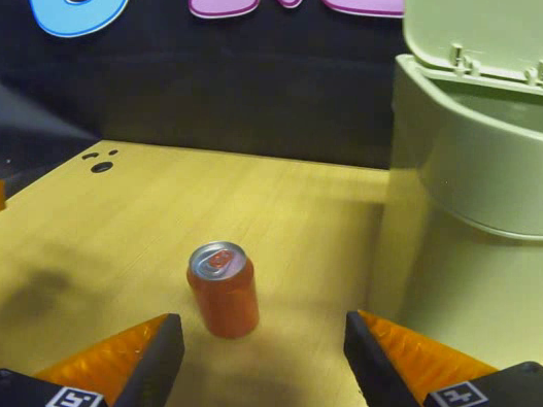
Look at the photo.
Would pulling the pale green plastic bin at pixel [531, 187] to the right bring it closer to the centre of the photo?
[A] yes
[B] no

[B]

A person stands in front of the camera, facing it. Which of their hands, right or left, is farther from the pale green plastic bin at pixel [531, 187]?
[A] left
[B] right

[B]

